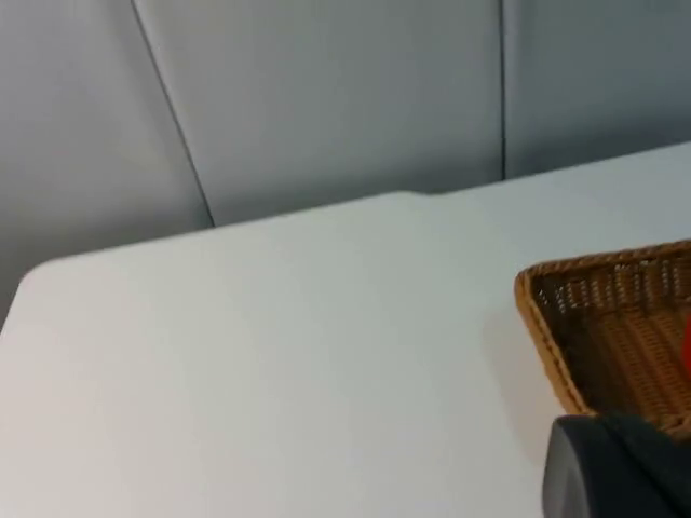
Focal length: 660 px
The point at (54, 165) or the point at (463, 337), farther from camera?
The point at (54, 165).
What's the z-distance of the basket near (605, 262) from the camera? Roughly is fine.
582mm.
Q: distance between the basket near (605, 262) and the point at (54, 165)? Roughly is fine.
615mm.
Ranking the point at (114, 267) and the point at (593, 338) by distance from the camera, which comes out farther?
The point at (114, 267).
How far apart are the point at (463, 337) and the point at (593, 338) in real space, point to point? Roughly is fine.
112mm.
